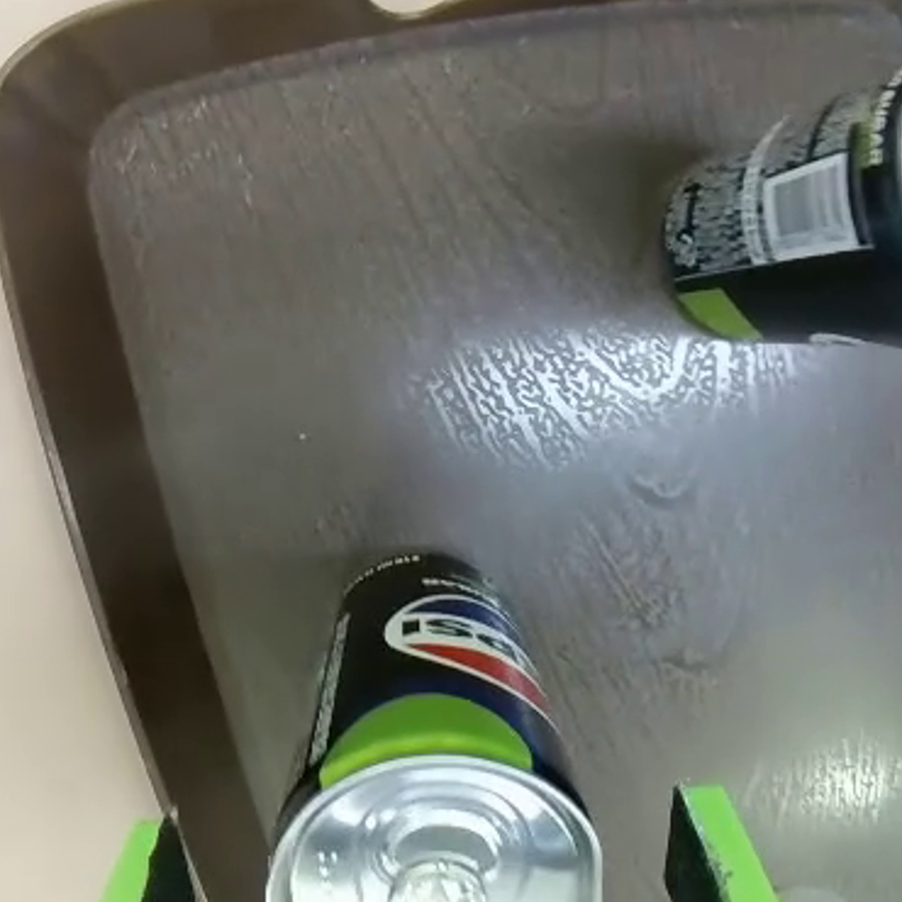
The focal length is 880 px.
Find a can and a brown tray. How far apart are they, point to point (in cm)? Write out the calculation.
Can: at (437, 861), depth ≈ 12.4 cm
Brown tray: at (795, 659), depth ≈ 24.7 cm
Gap across the image ≈ 11.6 cm
Depth gap = 24.7 − 12.4 = 12.3 cm
Total distance = √(gap across the image² + depth gap²) = √(11.6² + 12.3²) = 16.9 cm
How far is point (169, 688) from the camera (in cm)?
23.1
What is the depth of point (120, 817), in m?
0.252
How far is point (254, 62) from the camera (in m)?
0.200
